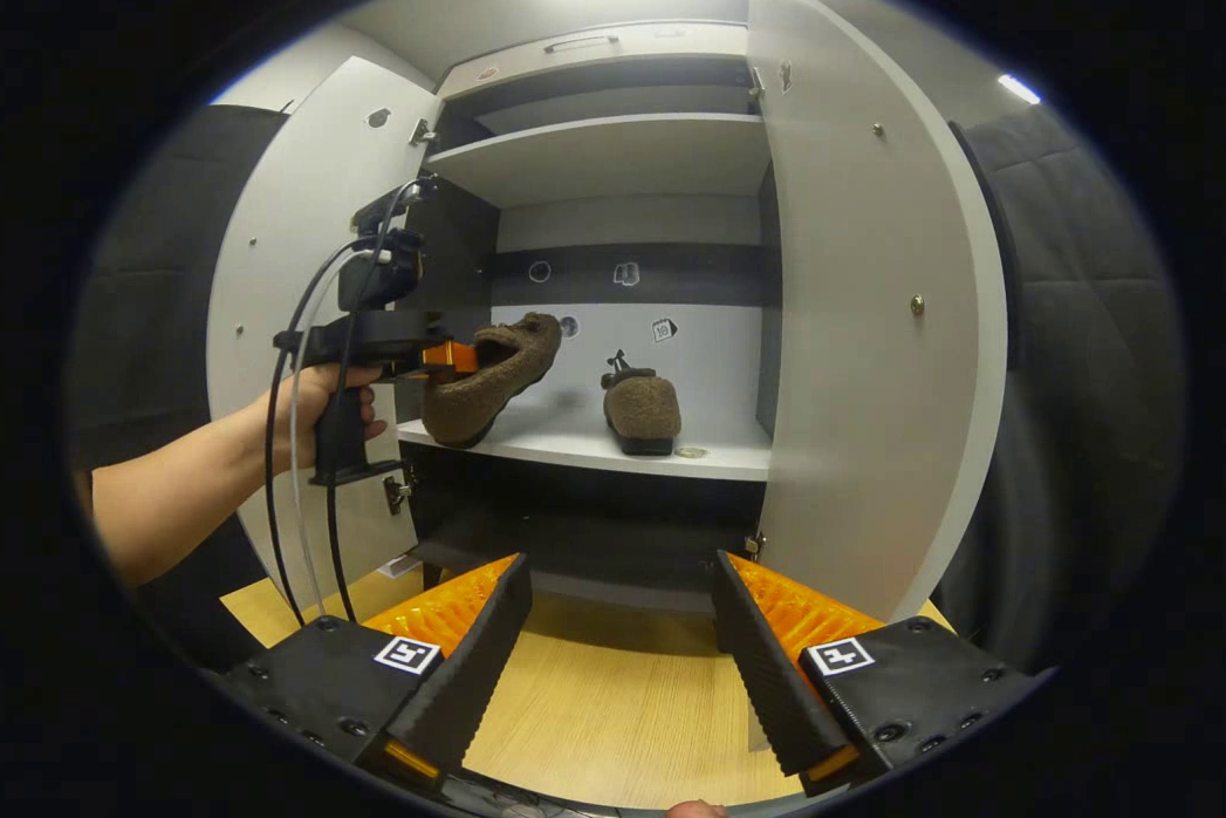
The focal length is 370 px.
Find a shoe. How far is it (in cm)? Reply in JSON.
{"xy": [641, 406], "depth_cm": 37.7}
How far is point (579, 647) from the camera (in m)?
0.40
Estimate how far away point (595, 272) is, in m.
0.63
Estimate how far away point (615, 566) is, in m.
0.45
